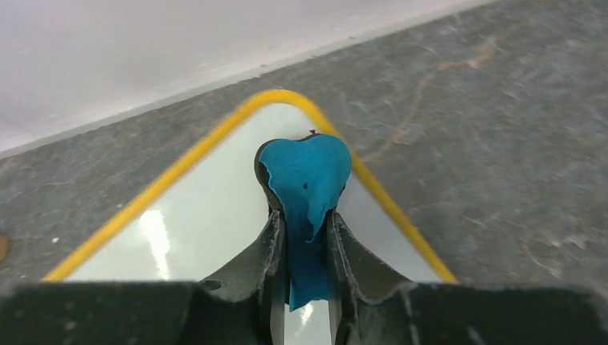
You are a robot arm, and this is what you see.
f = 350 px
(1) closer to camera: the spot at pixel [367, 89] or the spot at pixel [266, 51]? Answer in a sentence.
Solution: Between the spot at pixel [367, 89] and the spot at pixel [266, 51], the lens is nearest to the spot at pixel [367, 89].
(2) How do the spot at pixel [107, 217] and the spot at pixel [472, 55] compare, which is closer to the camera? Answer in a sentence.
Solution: Depth-wise, of the spot at pixel [107, 217] and the spot at pixel [472, 55], the nearer is the spot at pixel [472, 55].
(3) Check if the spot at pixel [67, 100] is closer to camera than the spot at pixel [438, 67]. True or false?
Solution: false
